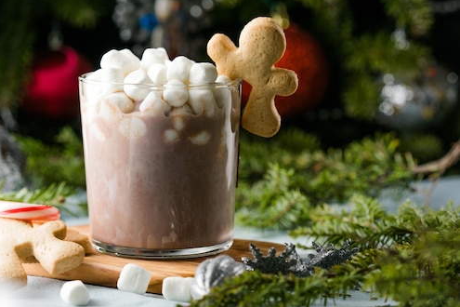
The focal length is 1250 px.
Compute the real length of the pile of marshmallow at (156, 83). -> about 67 mm
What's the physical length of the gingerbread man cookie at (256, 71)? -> about 55 mm
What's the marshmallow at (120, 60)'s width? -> about 12 mm
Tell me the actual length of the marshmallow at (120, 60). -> about 19 mm
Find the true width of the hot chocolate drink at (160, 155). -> about 73 mm
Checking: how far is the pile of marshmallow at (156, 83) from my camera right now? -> about 596 mm
